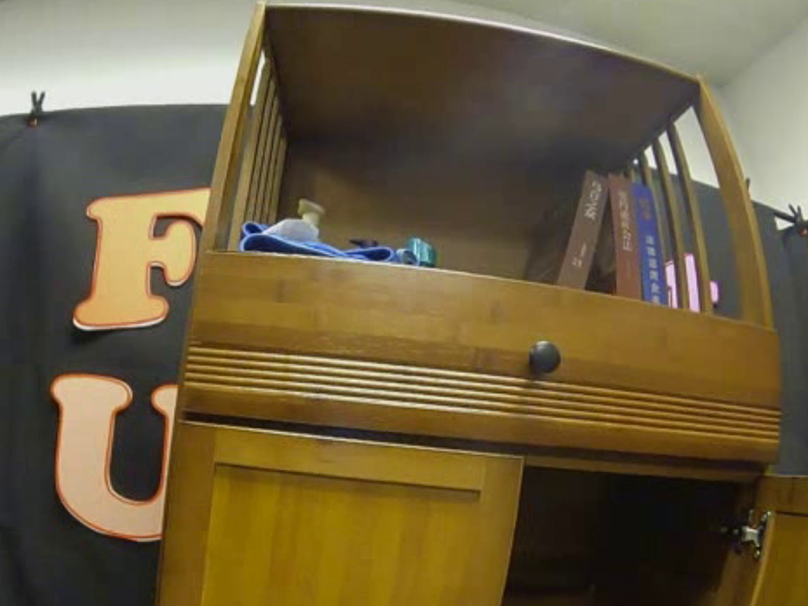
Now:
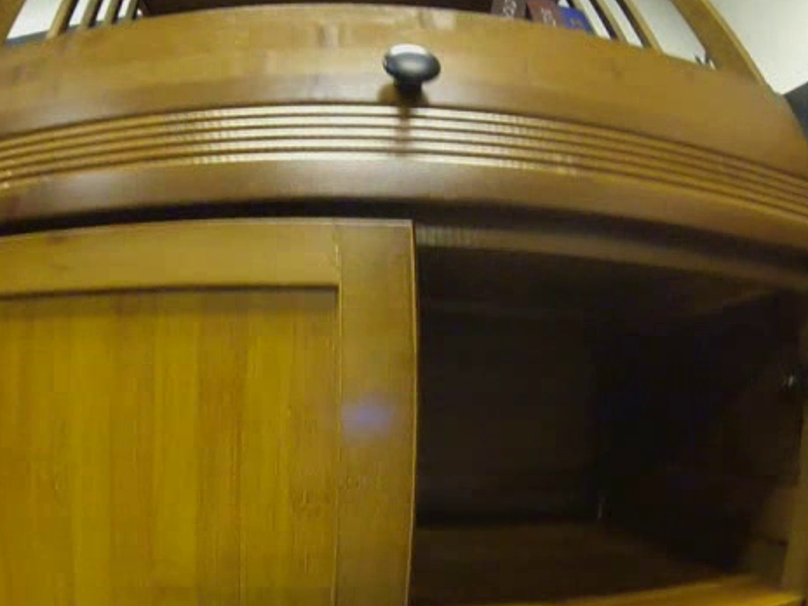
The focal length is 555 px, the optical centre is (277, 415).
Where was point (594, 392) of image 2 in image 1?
[601, 504]
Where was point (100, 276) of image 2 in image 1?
[352, 470]
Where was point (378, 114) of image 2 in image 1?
[516, 383]
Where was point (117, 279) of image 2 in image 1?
[362, 473]
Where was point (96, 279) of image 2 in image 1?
[349, 471]
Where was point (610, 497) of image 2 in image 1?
[601, 581]
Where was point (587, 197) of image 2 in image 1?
[620, 442]
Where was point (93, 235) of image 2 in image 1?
[349, 444]
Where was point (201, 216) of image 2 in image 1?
[413, 441]
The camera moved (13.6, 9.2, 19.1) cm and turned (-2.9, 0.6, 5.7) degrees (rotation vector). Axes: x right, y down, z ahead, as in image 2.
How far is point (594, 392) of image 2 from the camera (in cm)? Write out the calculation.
In image 1: (601, 504)
Lens distortion: too large to triangulate
Estimated depth ≈ 52.2 cm
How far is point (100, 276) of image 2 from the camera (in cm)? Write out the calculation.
In image 1: (352, 470)
Lens distortion: too large to triangulate
Estimated depth ≈ 23.5 cm
